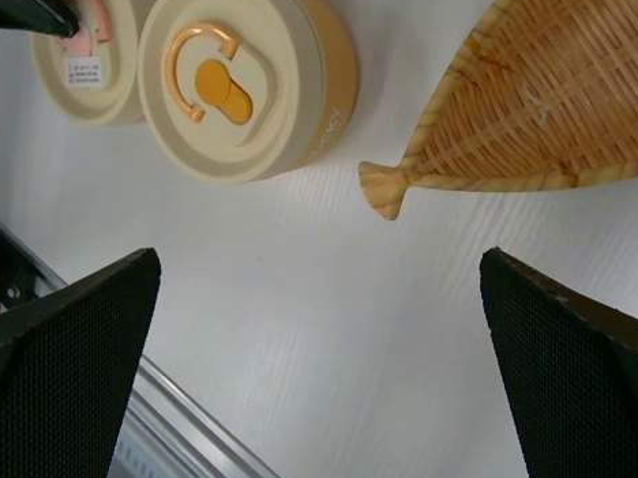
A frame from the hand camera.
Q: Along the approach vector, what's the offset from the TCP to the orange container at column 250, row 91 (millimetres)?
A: 136
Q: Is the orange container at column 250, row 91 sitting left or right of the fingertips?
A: left
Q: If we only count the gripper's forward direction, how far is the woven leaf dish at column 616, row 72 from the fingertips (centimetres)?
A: 10.9
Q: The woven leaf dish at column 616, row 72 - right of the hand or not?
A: yes
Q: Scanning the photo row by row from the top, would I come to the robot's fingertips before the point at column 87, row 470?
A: yes
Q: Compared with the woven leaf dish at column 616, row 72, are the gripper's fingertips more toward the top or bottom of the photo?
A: bottom
